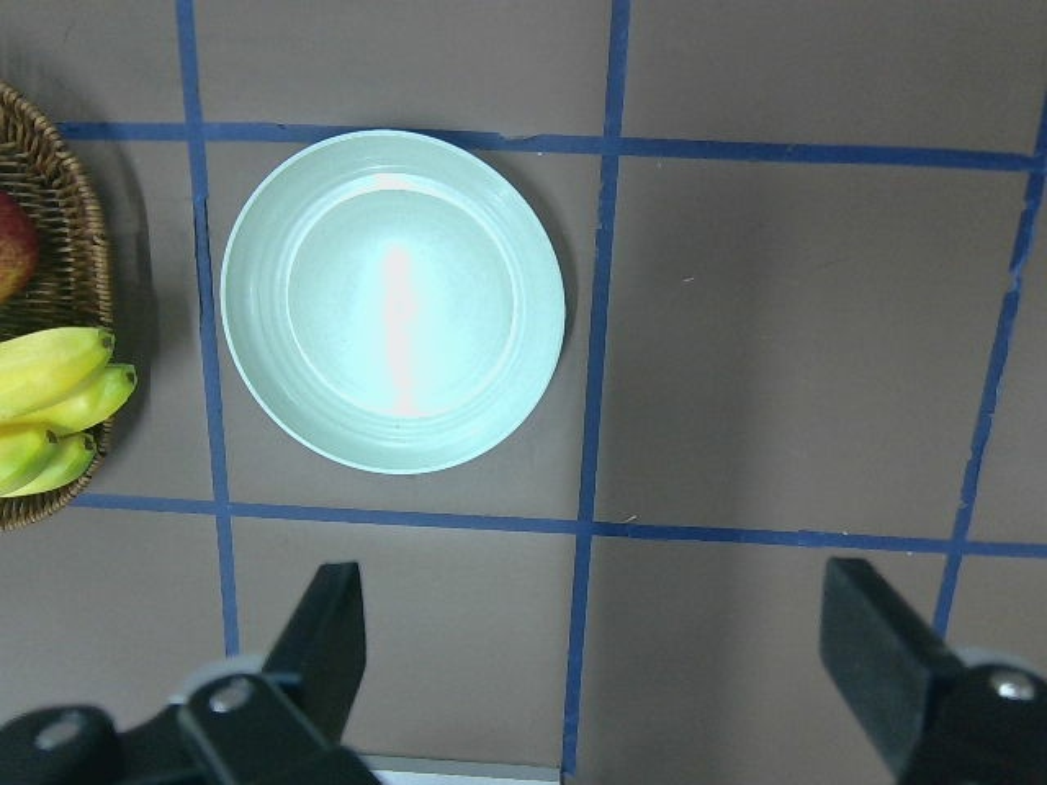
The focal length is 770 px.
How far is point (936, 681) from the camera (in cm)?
10.7
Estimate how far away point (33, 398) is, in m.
0.387
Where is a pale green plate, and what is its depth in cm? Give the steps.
Location: (395, 285)
Endpoints: (221, 302), (563, 302)
Apparent size = 563 - 221 = 342 px
Real size: about 19.6 cm
Depth = focal length * real size / apparent size = 770 * 19.6 / 342 = 44.1 cm
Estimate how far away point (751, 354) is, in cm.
45.9
